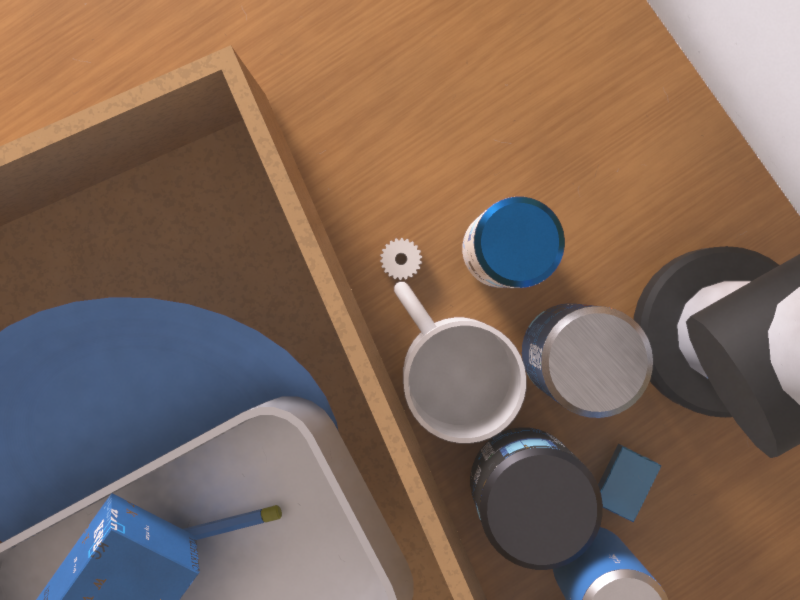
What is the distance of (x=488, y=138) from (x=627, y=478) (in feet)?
0.820

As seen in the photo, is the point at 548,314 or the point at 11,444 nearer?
the point at 11,444

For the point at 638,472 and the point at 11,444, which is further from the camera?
the point at 638,472

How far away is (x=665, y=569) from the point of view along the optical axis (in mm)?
826

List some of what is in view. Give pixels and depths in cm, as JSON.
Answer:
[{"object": "mug", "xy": [460, 375], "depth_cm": 82.0}, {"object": "can", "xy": [514, 243], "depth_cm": 68.9}]

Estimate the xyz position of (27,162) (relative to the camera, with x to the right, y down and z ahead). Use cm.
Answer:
(-20.9, -7.7, 67.1)

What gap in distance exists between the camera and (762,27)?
0.397 meters

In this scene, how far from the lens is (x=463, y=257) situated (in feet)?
2.676

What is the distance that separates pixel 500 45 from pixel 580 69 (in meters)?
0.057

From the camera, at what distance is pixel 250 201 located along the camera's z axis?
0.820 m

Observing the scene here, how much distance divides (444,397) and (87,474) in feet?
0.793

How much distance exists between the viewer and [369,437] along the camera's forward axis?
0.822m

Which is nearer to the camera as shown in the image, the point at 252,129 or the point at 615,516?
the point at 252,129

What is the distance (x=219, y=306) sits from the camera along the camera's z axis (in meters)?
0.821

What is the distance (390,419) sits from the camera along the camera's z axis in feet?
2.147

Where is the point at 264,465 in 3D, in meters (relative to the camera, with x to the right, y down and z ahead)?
(-0.079, 0.096, 0.696)

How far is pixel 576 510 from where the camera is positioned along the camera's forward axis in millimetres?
715

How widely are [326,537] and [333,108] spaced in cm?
29.9
